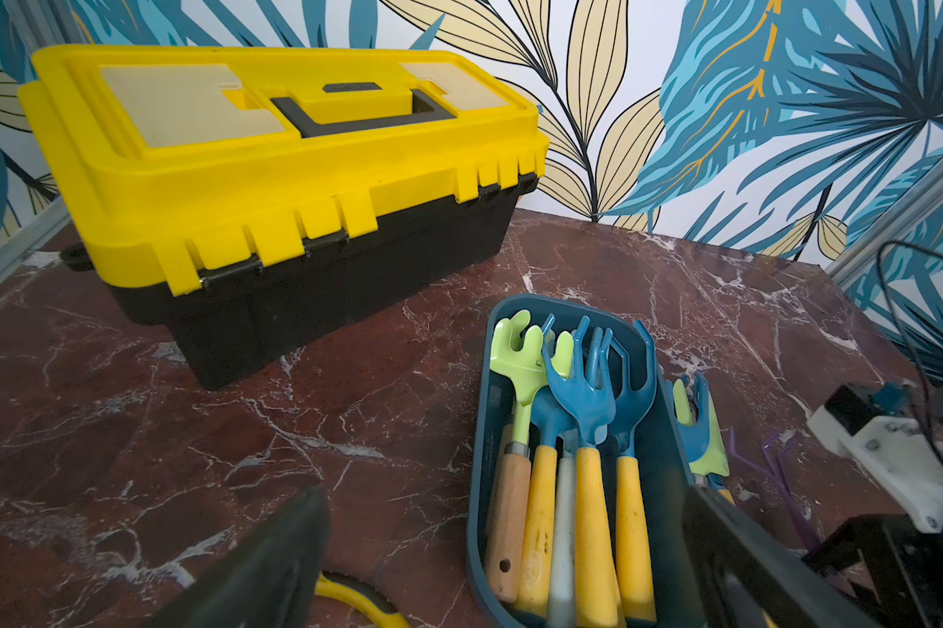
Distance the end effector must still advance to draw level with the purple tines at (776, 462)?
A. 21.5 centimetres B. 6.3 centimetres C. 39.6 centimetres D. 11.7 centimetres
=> A. 21.5 centimetres
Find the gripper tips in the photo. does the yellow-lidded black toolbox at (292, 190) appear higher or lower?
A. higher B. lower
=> A. higher
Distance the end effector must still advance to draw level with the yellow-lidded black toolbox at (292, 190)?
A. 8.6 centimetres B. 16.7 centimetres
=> B. 16.7 centimetres
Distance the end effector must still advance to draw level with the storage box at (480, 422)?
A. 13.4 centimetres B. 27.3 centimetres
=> A. 13.4 centimetres
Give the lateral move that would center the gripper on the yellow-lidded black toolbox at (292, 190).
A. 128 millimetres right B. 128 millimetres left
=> B. 128 millimetres left
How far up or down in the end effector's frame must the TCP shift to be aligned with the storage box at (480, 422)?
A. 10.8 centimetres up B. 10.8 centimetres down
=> B. 10.8 centimetres down
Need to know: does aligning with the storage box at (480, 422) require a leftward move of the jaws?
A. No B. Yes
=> B. Yes
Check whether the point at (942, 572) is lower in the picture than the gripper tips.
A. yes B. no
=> A. yes
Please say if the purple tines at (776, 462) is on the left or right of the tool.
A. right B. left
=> A. right
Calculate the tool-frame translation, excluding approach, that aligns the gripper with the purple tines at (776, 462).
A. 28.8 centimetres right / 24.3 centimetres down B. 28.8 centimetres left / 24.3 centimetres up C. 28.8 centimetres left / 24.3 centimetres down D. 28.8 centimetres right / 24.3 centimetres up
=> A. 28.8 centimetres right / 24.3 centimetres down
